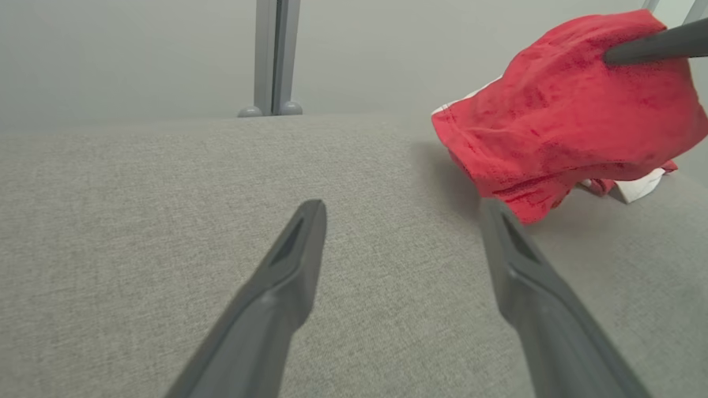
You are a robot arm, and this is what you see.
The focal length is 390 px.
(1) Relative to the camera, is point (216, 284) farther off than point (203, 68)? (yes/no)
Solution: no
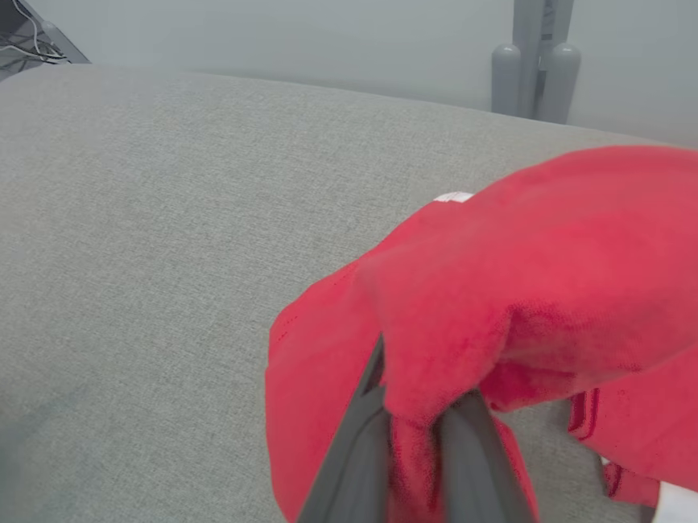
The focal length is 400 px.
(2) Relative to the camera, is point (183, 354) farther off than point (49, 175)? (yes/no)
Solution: no
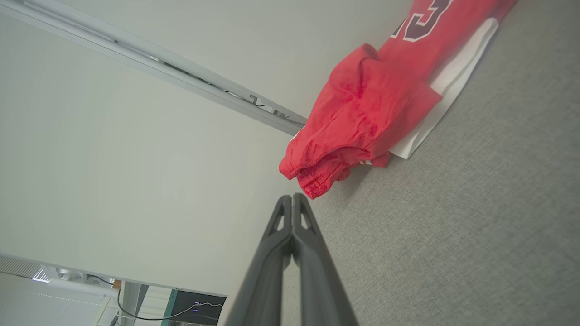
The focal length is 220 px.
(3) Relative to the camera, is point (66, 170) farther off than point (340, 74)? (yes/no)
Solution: yes
